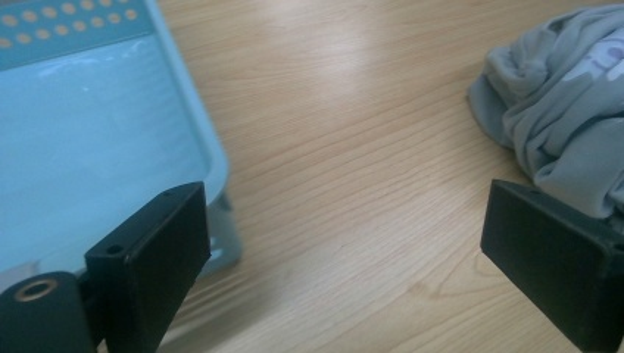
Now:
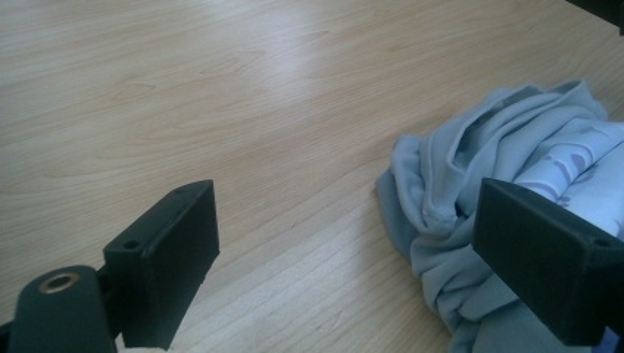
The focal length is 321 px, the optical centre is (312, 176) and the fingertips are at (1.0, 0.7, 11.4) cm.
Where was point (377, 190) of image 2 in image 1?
[468, 95]
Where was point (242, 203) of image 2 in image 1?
[362, 100]
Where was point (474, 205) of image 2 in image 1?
[559, 66]
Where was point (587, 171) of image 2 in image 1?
out of view
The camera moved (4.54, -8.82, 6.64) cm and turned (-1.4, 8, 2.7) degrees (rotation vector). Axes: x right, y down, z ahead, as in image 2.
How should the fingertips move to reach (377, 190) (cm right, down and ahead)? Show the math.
In image 1: (468, 95)
Lens distortion: small
Without the rotation = (468, 95) rotated by (1.4, -8, -2.7) degrees = (413, 85)
Disparity in y = 85 - 190 = -105 px
Pixels from centre = 85 - 176 = -91 px
Depth = (focal length · move down - pixels from centre · move ahead) / disparity = (321 · (-8.82) - (-91) · 6.64) / (-105) = (-2831.22 - (-604.24)) / (-105) = -2226.98 / (-105) = 21.2 cm
Right of the camera = (x - centre x) · depth / focal length = (377 - 312) · 21.2 / 321 = 4.3 cm
Down from the camera = (y - centre y) · depth / focal length = (190 - 176) · 21.2 / 321 = 0.9 cm
Offset = (right, down, depth) - fingertips = (4.3, 0.9, 21.2) - (1.0, 0.7, 11.4) = (3.3, 0.2, 9.8) cm
Would the fingertips close on that exact spot? no
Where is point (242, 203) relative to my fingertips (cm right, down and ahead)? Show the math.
In image 1: (362, 100)
Lens distortion: small
Without the rotation = (362, 100) rotated by (1.4, -8, -2.7) degrees = (313, 91)
Disparity in y = 91 - 203 = -112 px
Pixels from centre = 91 - 176 = -85 px
Depth = (focal length · move down - pixels from centre · move ahead) / disparity = (321 · (-8.82) - (-85) · 6.64) / (-112) = (-2831.22 - (-564.4)) / (-112) = -2266.82 / (-112) = 20.2 cm
Right of the camera = (x - centre x) · depth / focal length = (242 - 312) · 20.2 / 321 = -4.4 cm
Down from the camera = (y - centre y) · depth / focal length = (203 - 176) · 20.2 / 321 = 1.7 cm
Offset = (right, down, depth) - fingertips = (-4.4, 1.7, 20.2) - (1.0, 0.7, 11.4) = (-5.4, 1.0, 8.8) cm
Would the fingertips close on that exact spot? no
